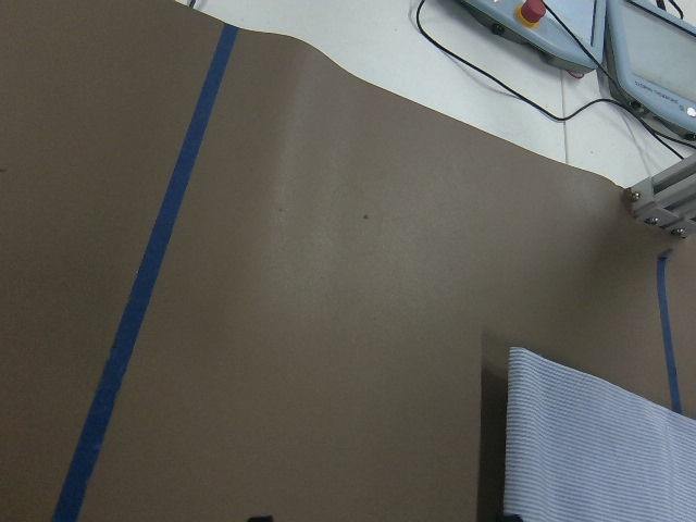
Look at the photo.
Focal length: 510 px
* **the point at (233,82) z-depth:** 34.1 cm.
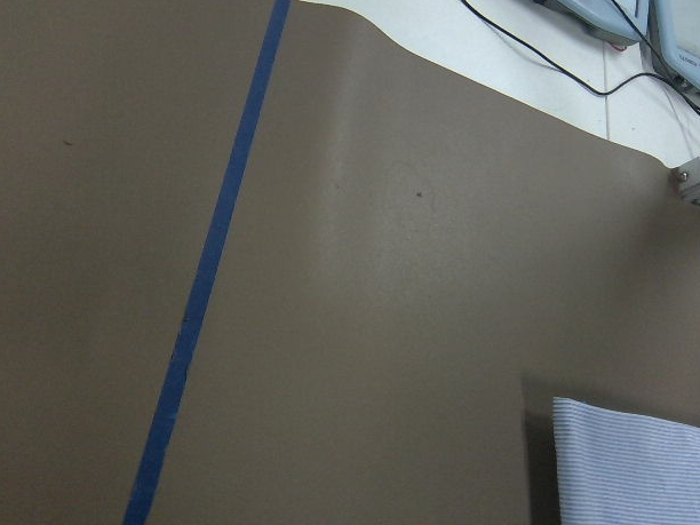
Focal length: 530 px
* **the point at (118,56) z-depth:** 30.9 cm.
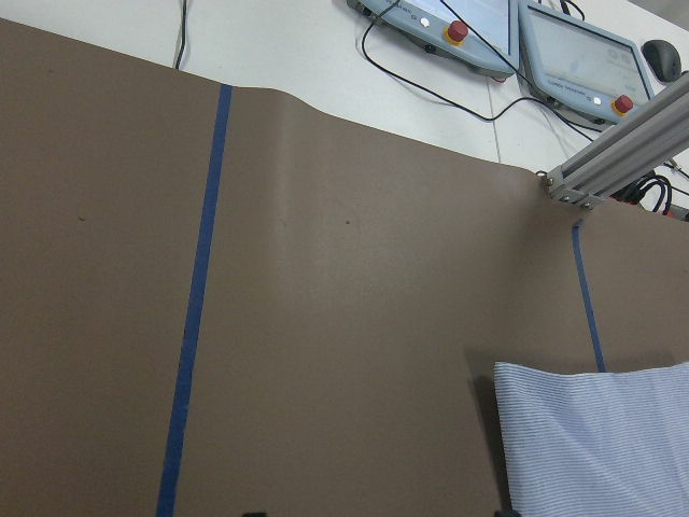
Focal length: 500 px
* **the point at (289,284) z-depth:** 40.1 cm.
